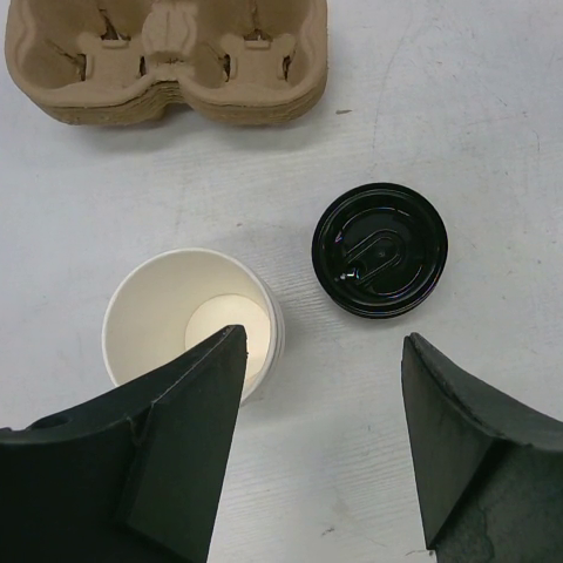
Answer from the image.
Turning the image 90 degrees clockwise, in which half would the lidless tan paper cup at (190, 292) land, bottom or top?
A. top
B. bottom
A
Suppose the image is rotated so its right edge becomes the top edge. Would the lidless tan paper cup be above or below the brown cup carrier?
A. below
B. above
B
Does the right side of the frame lie nearer to the brown cup carrier than the left side does?
A. yes
B. no
B
Imagine arms parked at each side of the frame. Which arm, right or left, would need to stretch less to reach the black lid?
A. right
B. left
A
Should a planner that only sees the left half of the picture be able to grasp the black lid?
A. yes
B. no
B
